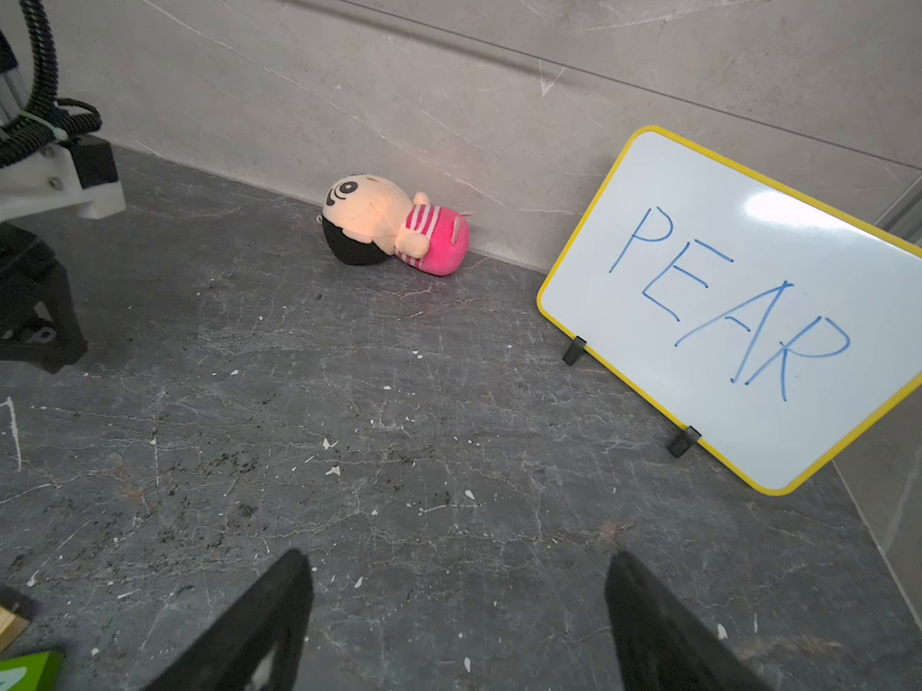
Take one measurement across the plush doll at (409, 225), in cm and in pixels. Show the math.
True size ≈ 16.9 cm
Opposite edges: (321, 215), (468, 233)
Size in the image = √((468 − 321)² + (233 − 215)²) = 148 px
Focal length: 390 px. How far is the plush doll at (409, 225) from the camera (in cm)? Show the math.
Distance = focal length × true size / size in the image = 390 × 16.9 / 148 = 44.5 cm
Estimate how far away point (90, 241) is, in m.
0.43
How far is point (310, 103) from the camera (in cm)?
50.7
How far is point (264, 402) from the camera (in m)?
0.34
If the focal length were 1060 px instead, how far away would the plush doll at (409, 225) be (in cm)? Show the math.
Distance = focal length × true size / size in the image = 1060 × 16.9 / 148 = 121.0 cm
